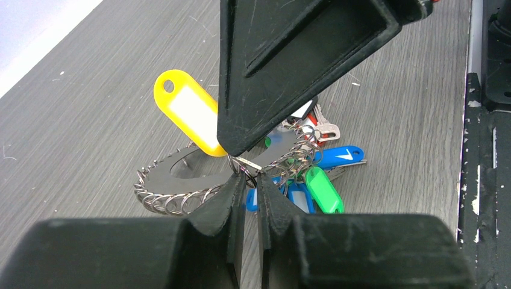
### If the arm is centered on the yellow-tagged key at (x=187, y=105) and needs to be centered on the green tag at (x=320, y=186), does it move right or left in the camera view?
right

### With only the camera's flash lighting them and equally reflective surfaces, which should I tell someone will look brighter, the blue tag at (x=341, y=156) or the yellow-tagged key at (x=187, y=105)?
the yellow-tagged key

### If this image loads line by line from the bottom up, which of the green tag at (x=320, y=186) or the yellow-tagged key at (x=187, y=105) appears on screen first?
the green tag

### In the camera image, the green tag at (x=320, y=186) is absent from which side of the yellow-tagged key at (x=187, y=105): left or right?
left

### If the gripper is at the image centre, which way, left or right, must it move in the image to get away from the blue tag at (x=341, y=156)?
left

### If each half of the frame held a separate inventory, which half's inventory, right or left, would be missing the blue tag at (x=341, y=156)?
left

